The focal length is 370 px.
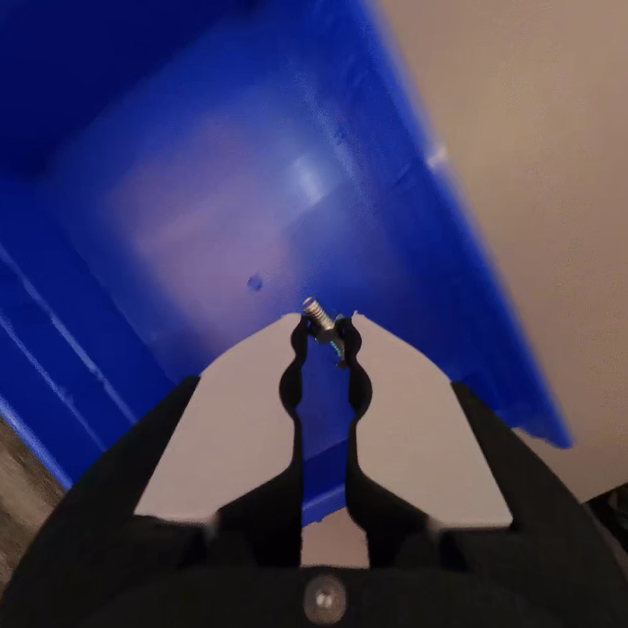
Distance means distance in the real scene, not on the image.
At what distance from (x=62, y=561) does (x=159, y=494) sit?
0.016m

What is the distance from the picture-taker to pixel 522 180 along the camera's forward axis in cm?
22.9

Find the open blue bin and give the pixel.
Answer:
(176, 147)

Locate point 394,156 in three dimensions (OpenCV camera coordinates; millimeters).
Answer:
(36, -67, 166)

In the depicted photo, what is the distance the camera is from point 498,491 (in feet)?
0.210

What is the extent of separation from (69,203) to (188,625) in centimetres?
27.4

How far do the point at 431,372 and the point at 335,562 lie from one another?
0.895 ft

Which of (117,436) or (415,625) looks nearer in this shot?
(415,625)

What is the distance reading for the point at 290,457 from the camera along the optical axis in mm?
71

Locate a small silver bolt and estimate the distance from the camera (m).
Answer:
[318,318], 0.136 m

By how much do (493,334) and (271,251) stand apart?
0.146m

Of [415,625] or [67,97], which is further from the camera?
[67,97]

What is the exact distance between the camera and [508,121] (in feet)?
0.735

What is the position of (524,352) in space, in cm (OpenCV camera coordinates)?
(8.6, 1.7, 14.5)

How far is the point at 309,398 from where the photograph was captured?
0.859 feet

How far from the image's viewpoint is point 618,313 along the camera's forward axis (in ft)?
0.775

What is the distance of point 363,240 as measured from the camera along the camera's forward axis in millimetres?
239

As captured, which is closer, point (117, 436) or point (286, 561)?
point (117, 436)

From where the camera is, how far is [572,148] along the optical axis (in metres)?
0.223
